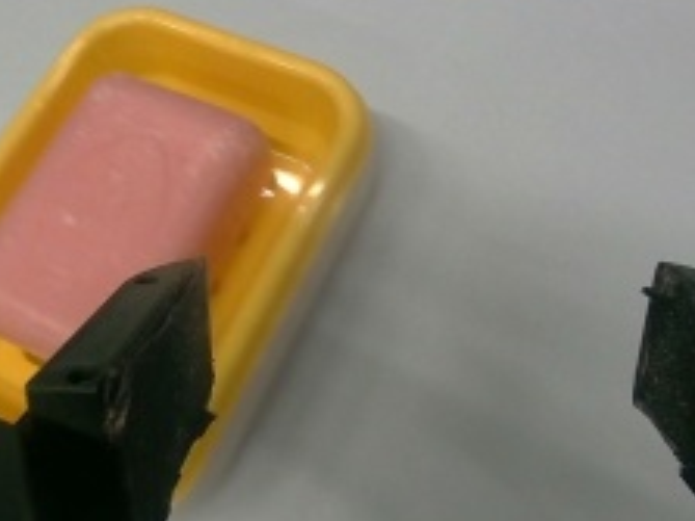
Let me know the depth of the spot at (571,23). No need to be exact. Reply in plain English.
The distance from the camera to the spot at (571,23) is 23 cm.
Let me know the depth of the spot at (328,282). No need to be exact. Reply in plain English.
The distance from the camera to the spot at (328,282) is 20 cm.
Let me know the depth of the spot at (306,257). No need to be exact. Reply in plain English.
The distance from the camera to the spot at (306,257) is 17 cm.
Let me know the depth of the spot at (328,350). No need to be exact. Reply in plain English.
The distance from the camera to the spot at (328,350) is 19 cm.
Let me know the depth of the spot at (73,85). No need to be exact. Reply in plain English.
The distance from the camera to the spot at (73,85) is 20 cm.
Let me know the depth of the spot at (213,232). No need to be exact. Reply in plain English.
The distance from the camera to the spot at (213,232) is 17 cm.
